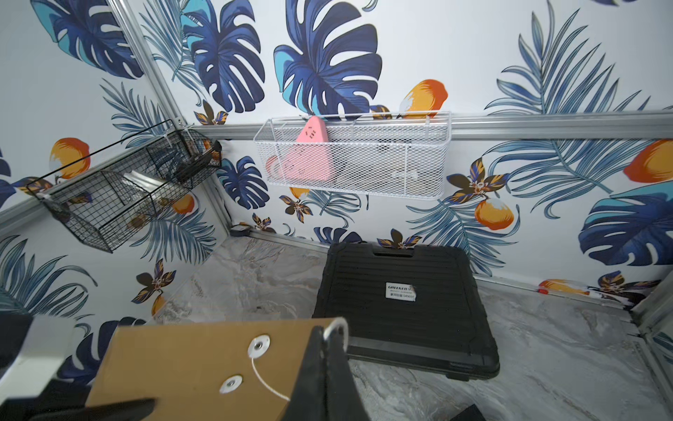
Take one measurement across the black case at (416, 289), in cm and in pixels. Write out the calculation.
Physical span ≈ 28.5 cm
Edges: (401, 366), (425, 246)
Apparent span = √((425 - 401)² + (366 - 246)²) = 122 px
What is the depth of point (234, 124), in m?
0.68
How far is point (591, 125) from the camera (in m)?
0.38
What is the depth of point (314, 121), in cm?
51.3
